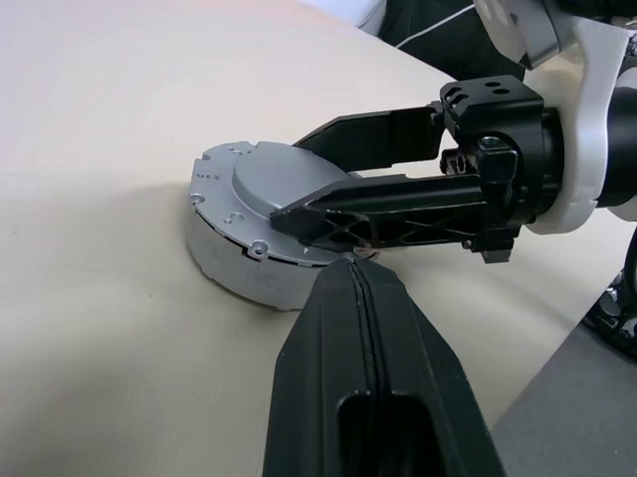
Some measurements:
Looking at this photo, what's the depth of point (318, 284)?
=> Maybe 0.08 m.
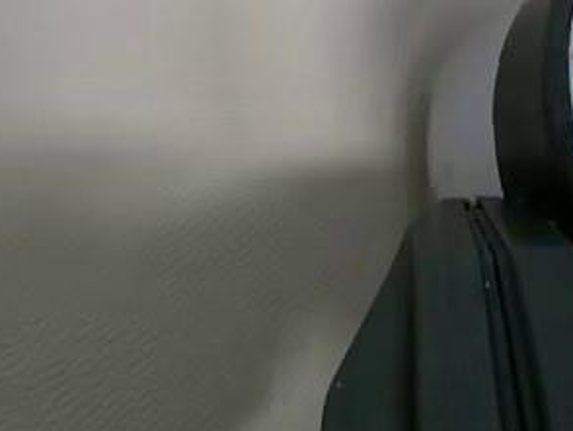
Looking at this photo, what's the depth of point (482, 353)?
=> Maybe 0.06 m.
